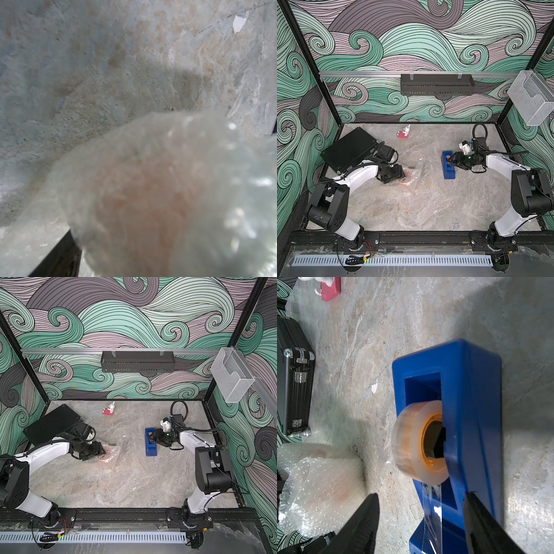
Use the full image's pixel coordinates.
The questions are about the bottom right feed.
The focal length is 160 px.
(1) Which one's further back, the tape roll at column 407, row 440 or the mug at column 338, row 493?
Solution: mug
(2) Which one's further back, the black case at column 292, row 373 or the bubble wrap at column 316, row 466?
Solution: black case
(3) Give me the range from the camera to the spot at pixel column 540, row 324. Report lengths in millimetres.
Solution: 109
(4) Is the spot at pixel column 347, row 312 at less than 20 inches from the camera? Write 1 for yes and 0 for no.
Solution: 1
